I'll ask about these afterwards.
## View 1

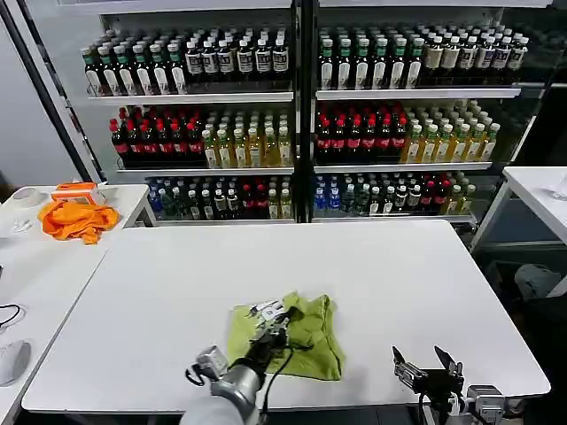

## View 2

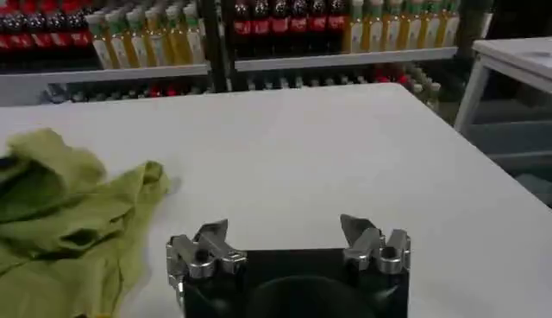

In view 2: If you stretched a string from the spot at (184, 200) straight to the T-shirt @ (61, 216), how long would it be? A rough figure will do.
about 13cm

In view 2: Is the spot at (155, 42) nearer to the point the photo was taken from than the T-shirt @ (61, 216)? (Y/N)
N

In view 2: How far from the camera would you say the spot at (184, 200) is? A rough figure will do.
about 37cm

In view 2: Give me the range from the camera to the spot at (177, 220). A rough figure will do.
about 34cm

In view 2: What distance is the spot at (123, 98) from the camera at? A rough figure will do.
about 126cm

